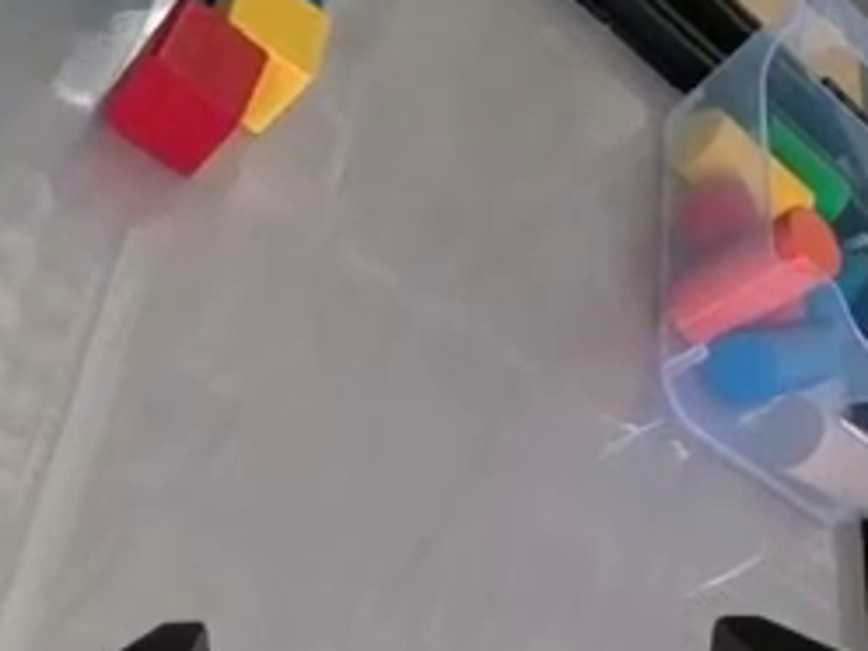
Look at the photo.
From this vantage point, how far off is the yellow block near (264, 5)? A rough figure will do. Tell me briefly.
Depth: 32 centimetres.
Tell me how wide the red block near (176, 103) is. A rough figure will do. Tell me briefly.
3 centimetres
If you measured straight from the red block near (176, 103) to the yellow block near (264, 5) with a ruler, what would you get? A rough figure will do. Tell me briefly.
~5 centimetres
